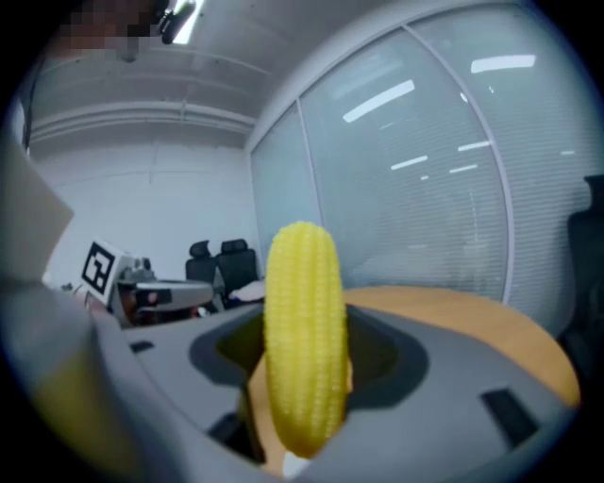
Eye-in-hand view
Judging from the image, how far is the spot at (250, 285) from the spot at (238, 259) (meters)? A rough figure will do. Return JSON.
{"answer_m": 0.36}
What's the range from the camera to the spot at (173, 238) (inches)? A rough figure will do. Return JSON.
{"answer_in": 54}
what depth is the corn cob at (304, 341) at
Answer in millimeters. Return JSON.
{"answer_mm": 68}
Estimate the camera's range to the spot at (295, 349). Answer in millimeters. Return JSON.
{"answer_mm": 68}
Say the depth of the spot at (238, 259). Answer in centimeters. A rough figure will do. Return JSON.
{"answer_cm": 170}
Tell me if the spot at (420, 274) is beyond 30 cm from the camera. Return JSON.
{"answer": true}
